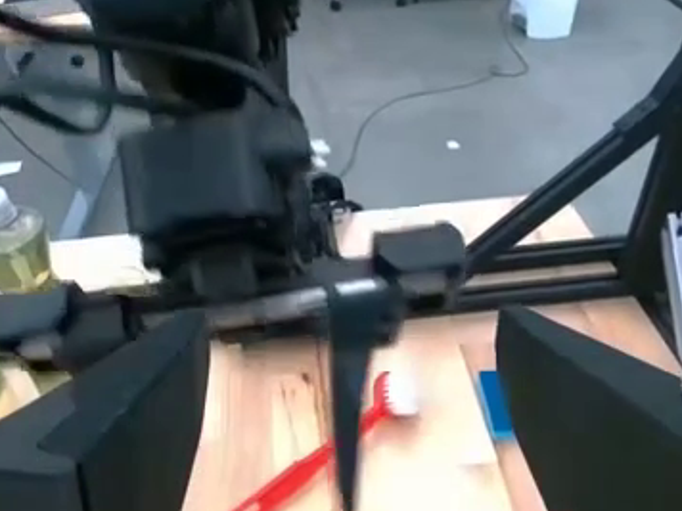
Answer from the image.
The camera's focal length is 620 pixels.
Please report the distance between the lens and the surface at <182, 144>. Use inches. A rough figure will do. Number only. 7
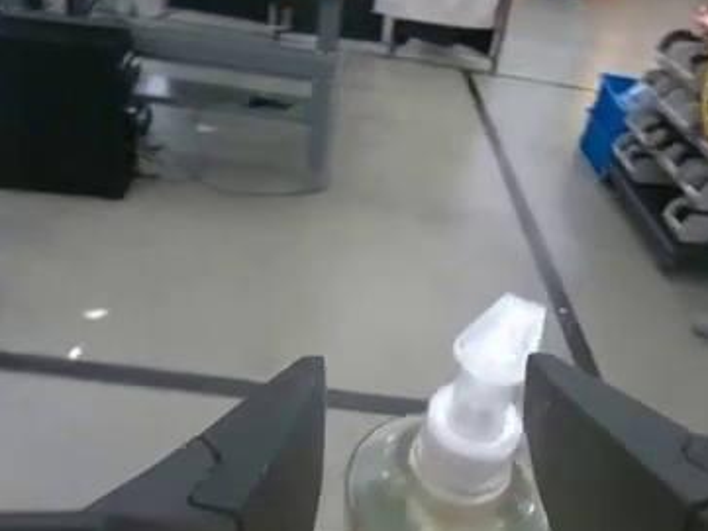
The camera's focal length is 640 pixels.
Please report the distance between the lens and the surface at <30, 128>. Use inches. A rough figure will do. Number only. 85
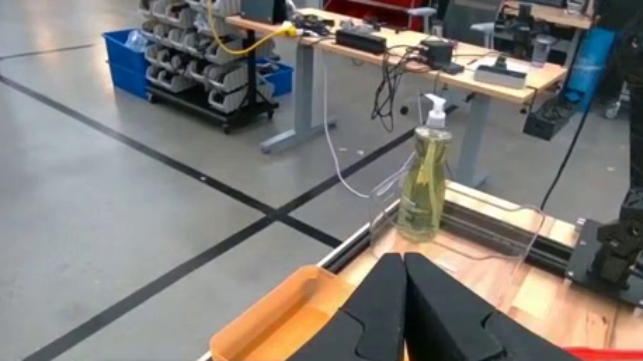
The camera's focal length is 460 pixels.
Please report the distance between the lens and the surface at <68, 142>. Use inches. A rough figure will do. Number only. 116
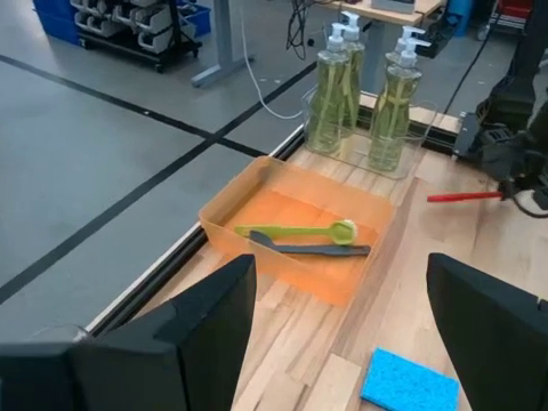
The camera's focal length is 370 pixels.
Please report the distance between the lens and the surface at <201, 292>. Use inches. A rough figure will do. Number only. 3
